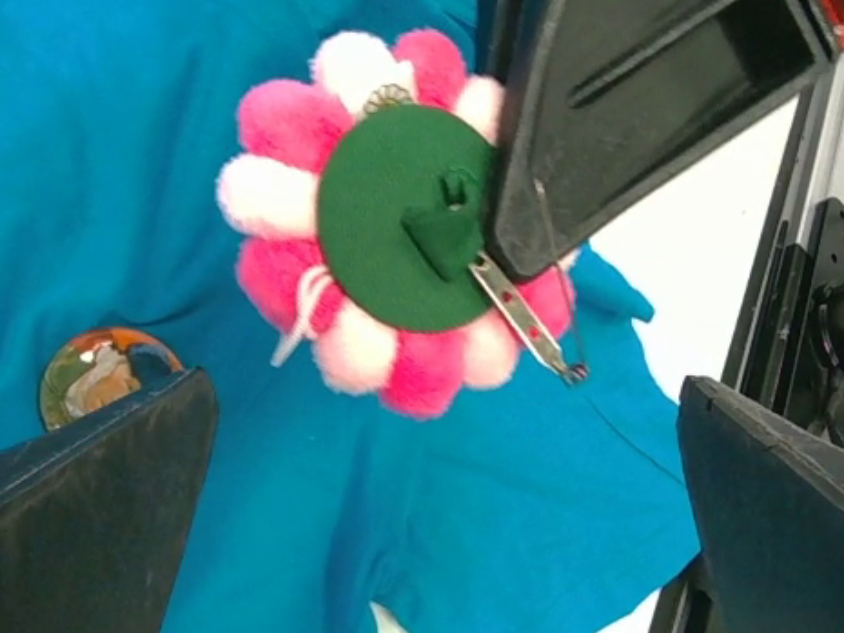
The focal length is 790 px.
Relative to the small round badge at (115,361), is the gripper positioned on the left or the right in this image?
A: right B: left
A
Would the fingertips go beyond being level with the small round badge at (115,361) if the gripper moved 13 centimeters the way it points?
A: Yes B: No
A
